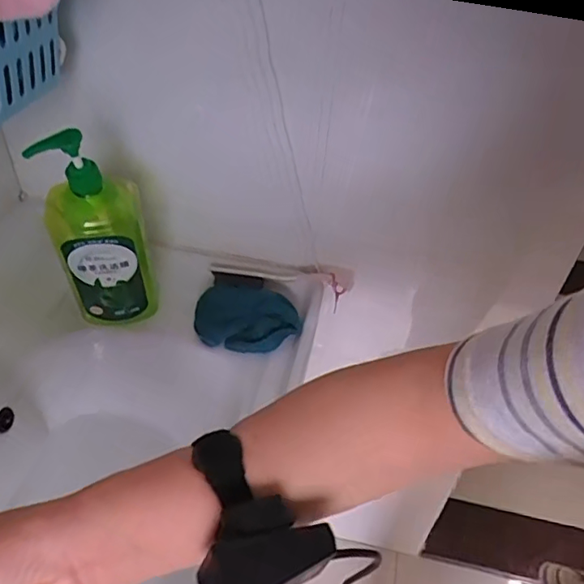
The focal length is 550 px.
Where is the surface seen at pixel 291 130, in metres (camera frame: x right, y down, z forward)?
(0.000, -0.199, 0.677)

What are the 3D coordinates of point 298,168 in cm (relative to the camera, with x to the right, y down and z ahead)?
(0.8, -15.9, 70.8)

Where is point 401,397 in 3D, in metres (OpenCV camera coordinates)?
(0.069, 0.066, 0.344)

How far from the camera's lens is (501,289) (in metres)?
1.01

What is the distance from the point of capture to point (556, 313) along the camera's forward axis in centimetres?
29.0

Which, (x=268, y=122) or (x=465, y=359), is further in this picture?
(x=268, y=122)

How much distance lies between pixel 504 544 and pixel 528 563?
80 mm

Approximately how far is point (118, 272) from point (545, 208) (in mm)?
616

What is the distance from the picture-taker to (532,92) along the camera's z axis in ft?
1.58

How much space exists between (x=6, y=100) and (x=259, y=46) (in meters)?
0.28

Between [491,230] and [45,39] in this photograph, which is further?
[491,230]

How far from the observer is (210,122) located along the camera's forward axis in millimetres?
758

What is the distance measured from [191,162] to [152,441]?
0.41 metres

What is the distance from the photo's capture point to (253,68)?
2.112ft

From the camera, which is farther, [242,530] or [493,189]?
[493,189]

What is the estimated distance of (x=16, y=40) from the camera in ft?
1.79

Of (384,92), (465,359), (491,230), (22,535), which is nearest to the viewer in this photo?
(22,535)

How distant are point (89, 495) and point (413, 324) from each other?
0.87 meters

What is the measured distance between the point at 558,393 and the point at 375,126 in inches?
14.15

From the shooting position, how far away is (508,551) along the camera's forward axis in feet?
4.61

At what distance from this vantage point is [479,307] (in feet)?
3.46

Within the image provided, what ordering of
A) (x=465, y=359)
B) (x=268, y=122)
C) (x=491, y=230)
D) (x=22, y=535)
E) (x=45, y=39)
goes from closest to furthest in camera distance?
(x=22, y=535) → (x=465, y=359) → (x=45, y=39) → (x=268, y=122) → (x=491, y=230)

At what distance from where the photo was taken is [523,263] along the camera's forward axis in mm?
953
